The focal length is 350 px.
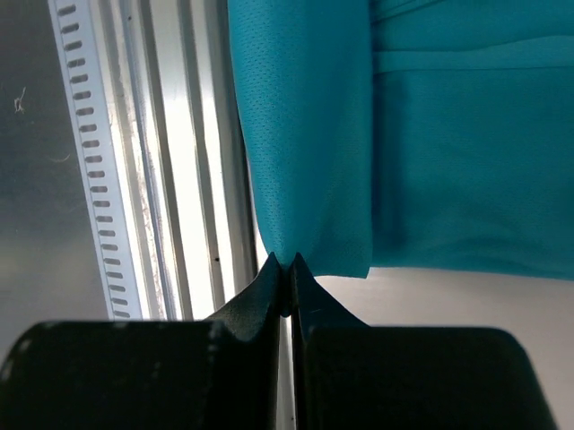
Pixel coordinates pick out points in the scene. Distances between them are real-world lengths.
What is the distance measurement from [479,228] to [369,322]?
3.00 inches

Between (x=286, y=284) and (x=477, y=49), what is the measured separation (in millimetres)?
125

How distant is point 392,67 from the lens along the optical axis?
15.5 cm

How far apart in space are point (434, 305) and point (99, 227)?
24.0 centimetres

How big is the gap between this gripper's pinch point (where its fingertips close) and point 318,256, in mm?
13

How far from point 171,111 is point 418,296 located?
179 mm

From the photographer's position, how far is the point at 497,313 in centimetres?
16.3

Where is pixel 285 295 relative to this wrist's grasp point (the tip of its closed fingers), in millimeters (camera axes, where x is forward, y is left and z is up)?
(-52, 0, -5)

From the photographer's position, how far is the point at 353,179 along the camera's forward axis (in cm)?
15.4

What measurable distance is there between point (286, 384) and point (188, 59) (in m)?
0.183

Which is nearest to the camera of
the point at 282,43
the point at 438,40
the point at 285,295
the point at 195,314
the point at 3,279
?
the point at 285,295

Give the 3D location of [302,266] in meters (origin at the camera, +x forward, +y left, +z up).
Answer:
(0.125, -0.004, -0.017)

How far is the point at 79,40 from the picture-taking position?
0.234 metres

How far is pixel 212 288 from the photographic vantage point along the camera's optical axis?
0.234 meters

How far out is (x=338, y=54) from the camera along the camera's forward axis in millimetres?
139

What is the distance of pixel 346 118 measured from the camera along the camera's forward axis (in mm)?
148

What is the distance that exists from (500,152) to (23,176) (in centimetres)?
34.7

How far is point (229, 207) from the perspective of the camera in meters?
0.219

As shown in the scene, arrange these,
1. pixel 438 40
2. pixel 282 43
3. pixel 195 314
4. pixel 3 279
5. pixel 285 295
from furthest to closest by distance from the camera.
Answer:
pixel 3 279, pixel 195 314, pixel 438 40, pixel 282 43, pixel 285 295

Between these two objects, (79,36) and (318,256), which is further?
(79,36)

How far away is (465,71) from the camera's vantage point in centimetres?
14.6

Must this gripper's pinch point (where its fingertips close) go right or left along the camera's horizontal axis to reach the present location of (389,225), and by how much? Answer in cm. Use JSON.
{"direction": "right", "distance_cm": 5.0}

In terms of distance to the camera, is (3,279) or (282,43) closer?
(282,43)

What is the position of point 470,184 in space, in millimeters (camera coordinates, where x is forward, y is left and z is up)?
(156, -80, 15)

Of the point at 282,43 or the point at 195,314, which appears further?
the point at 195,314

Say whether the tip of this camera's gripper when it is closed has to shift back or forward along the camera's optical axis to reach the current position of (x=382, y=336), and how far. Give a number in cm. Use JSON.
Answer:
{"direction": "back", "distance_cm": 11.5}

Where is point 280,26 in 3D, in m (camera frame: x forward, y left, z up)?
(0.123, 0.004, 0.068)
